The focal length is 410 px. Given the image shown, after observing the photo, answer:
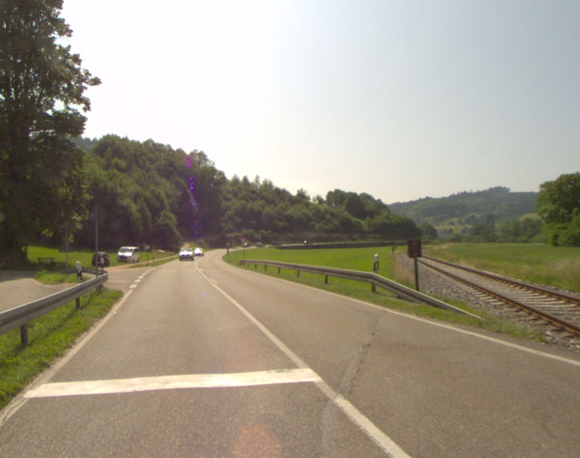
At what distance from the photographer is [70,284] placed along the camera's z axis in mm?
18383

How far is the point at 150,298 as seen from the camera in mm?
13958

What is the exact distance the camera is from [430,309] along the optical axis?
397 inches

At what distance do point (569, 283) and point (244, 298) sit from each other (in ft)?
42.3

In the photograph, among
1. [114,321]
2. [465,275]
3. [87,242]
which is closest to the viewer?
[114,321]

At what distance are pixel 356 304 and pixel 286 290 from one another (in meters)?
4.18

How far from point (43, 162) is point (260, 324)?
32326mm

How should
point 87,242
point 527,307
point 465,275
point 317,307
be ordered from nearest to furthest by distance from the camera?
1. point 317,307
2. point 527,307
3. point 465,275
4. point 87,242

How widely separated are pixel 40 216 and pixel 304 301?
31842 mm

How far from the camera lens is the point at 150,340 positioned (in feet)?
23.9

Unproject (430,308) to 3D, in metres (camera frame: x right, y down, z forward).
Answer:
(2.94, 1.80, 10.05)

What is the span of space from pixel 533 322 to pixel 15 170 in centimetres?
3962

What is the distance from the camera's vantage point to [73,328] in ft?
25.3

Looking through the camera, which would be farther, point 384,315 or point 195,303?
point 195,303

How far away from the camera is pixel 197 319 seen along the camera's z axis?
31.4ft

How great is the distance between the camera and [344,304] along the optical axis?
11.7m

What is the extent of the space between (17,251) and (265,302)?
3234cm

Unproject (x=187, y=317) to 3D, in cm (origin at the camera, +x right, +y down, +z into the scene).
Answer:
(-259, 217, 970)

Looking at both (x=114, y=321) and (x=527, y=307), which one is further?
(x=527, y=307)

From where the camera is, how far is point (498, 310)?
488 inches

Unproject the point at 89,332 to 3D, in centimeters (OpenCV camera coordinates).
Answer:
(-423, 215, 782)

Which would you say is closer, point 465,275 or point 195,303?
point 195,303

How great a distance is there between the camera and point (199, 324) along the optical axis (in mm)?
8750
